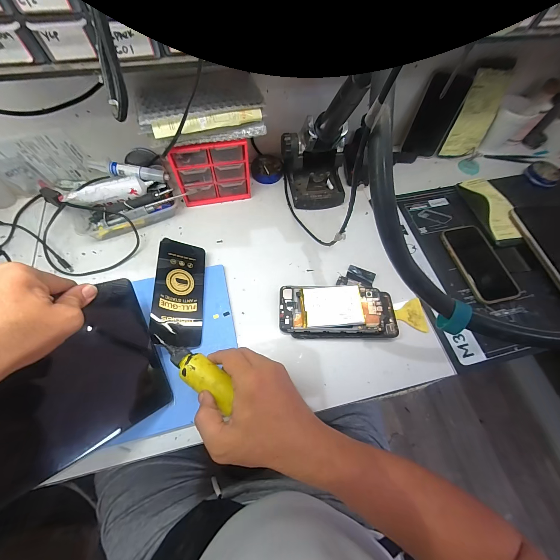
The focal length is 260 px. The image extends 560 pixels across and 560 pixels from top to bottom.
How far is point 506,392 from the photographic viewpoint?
3.582ft

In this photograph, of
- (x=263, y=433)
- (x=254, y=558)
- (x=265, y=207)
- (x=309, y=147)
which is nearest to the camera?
(x=263, y=433)

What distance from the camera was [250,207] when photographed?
0.498m

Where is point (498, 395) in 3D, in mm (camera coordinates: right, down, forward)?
(901, 477, 1075)

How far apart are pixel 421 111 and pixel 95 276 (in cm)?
68.5

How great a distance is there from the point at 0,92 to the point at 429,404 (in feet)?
4.607

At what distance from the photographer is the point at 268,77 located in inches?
16.88

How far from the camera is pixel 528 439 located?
105.0 cm

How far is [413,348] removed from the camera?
385 mm

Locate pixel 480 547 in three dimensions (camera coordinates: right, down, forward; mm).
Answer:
(181, 242, 236)

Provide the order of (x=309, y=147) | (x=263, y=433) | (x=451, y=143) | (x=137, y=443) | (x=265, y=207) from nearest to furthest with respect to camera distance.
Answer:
(x=263, y=433) → (x=137, y=443) → (x=309, y=147) → (x=265, y=207) → (x=451, y=143)

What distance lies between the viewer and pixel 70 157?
45.1 cm

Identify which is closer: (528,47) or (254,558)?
(254,558)

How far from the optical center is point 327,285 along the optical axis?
1.416 feet

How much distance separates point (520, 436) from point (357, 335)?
1.203 m

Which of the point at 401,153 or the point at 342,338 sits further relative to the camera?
the point at 401,153

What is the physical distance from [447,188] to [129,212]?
24.07 inches

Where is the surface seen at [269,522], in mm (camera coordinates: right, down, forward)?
(-14, 312, 335)

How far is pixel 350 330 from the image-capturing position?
0.386 metres

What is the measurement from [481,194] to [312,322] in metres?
0.426

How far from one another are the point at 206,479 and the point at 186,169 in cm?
55.5

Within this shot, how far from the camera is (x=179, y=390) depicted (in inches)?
13.43

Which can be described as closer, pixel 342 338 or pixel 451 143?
pixel 342 338
